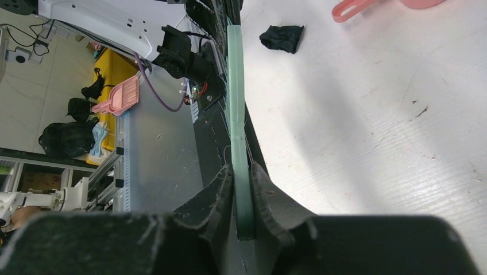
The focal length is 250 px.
<question>How much is the width of the black scrap near (281, 37)?</question>
<answer>about 4.6 cm</answer>
<question>Report the depth value at the pink dustpan near (122, 99).</question>
<answer>about 90.6 cm</answer>
<question>How far from the camera would you say the black scrap near (281, 37) is?</question>
<answer>about 46.5 cm</answer>
